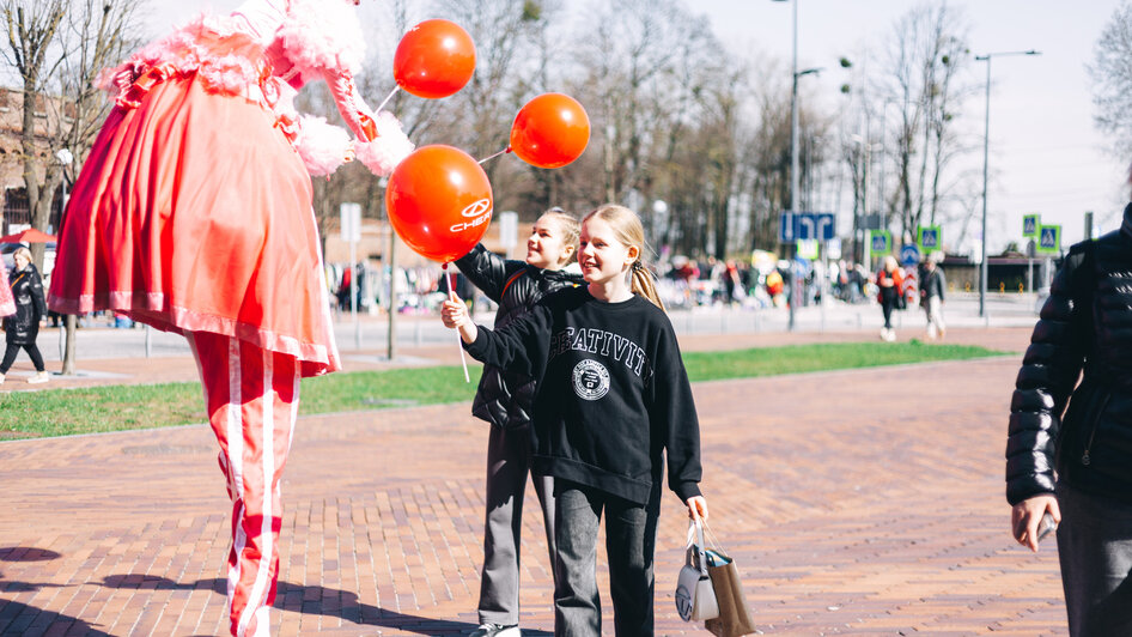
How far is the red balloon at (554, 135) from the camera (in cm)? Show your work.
Opposite edges: (510, 130), (590, 130)
Real size ≈ 30.3 cm
Size in pixels = 590 − 510 = 80 px
Focal length ≈ 1060 px
Distance = focal length × real size ÷ size in pixels = 1060 × 30.3 ÷ 80 = 401.5 cm
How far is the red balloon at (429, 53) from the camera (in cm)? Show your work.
Opposite edges: (393, 59), (476, 58)
Real size ≈ 28.4 cm
Size in pixels = √((476 − 393)² + (59 − 58)²) = 83 px
Distance = focal length × real size ÷ size in pixels = 1060 × 28.4 ÷ 83 = 362.7 cm
